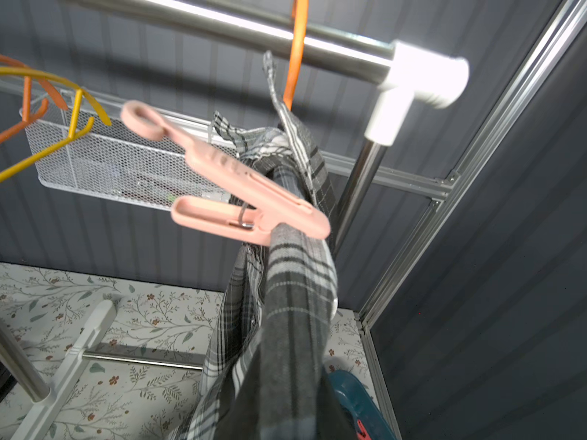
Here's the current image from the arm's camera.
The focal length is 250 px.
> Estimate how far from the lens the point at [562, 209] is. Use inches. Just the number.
14.2
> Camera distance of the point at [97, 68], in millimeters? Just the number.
400
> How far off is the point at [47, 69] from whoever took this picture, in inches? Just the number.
15.6
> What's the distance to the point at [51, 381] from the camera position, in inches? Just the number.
17.5
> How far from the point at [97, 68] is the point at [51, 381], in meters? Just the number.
0.525
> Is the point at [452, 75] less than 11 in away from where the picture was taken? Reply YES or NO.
YES
